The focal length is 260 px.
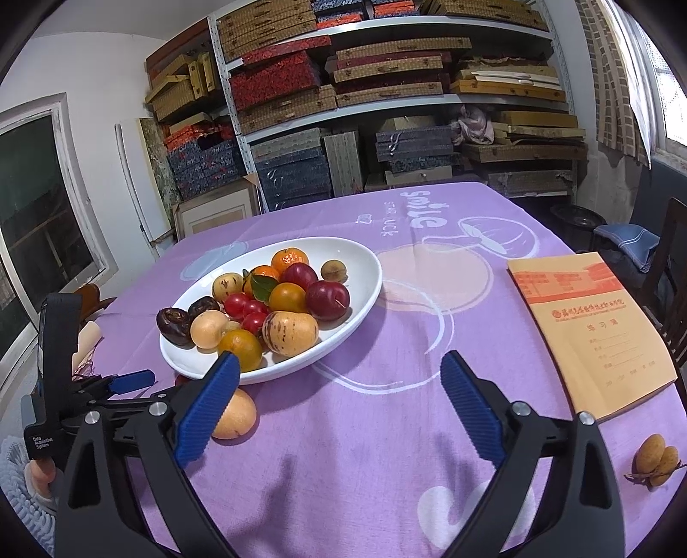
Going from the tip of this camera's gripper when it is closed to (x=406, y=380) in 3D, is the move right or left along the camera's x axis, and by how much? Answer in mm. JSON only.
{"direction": "right", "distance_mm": 51}

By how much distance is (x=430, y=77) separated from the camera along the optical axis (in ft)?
3.183

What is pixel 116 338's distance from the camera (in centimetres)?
34.1

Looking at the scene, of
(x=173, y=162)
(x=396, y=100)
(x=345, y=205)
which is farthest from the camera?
(x=173, y=162)

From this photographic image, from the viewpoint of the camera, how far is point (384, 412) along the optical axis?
0.172 meters

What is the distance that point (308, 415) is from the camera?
7.21 inches

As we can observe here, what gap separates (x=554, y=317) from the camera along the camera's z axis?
187 mm

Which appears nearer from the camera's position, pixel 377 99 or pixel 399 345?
pixel 399 345

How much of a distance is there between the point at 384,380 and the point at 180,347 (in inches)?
8.50

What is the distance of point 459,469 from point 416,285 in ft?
0.680

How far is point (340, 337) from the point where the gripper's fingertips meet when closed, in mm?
64

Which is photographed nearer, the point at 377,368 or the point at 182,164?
the point at 377,368

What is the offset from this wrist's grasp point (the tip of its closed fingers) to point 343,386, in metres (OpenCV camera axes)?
(0.002, 0.047, 0.071)

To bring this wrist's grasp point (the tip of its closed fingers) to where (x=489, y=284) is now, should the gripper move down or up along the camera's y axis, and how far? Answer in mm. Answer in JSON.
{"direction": "up", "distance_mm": 35}

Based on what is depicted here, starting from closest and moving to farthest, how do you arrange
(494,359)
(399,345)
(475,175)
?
(494,359) → (399,345) → (475,175)

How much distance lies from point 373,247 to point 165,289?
0.418m

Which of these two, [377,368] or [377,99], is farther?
[377,99]

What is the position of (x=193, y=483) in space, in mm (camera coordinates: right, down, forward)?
(-112, 154, 135)

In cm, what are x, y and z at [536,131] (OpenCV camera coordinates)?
(98.4, -75.9, 86.9)

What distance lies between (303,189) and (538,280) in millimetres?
1337

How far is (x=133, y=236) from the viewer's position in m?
1.211

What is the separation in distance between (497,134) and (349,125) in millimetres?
814

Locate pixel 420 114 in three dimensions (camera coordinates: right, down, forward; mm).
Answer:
(450, -932, 1193)

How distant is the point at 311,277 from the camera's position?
28.1 centimetres

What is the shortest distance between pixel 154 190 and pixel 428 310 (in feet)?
5.888

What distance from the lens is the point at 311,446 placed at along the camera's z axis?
16.0 centimetres

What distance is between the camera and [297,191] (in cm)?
139.9
